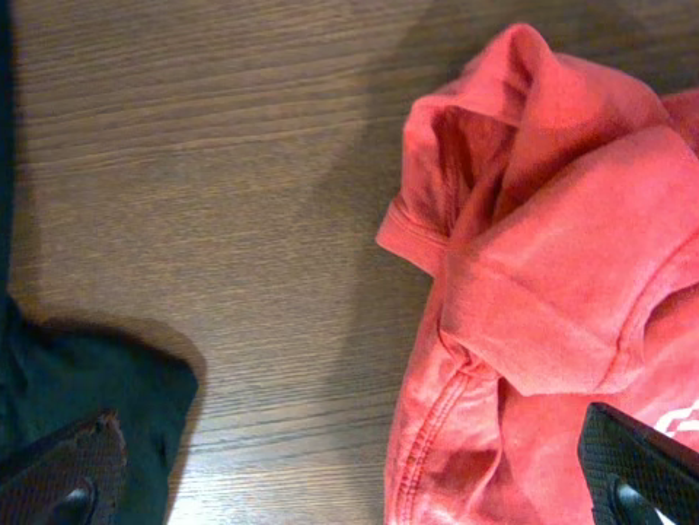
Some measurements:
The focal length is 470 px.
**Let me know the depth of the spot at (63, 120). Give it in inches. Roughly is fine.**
10

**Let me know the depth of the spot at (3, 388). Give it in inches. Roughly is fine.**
10

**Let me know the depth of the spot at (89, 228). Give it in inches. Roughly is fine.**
10

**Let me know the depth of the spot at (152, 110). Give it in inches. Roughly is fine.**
10

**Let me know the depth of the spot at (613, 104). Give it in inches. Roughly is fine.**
7

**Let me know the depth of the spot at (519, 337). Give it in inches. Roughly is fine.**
7

